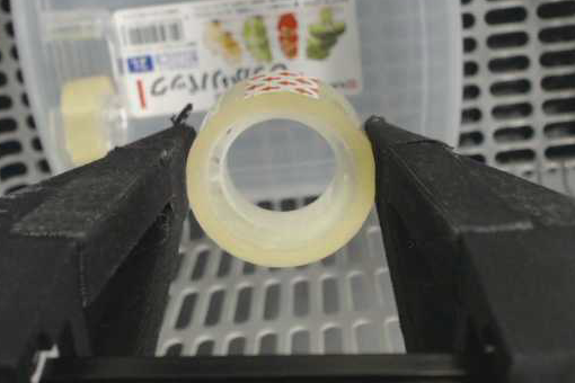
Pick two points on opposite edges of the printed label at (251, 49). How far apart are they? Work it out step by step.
Real size ≈ 11.7 cm
Opposite edges: (113, 66), (358, 36)
Size in the image = √((358 − 113)² + (66 − 36)²) = 247 px
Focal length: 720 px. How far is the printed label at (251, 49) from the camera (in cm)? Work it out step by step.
Distance from the camera = focal length × real size / size in the image = 720 × 11.7 / 247 = 34.1 cm
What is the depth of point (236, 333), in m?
0.369
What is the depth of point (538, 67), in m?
0.418
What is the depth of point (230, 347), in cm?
37.2
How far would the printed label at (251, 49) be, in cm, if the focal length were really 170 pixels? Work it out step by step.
Distance from the camera = focal length × real size / size in the image = 170 × 11.7 / 247 = 8.1 cm
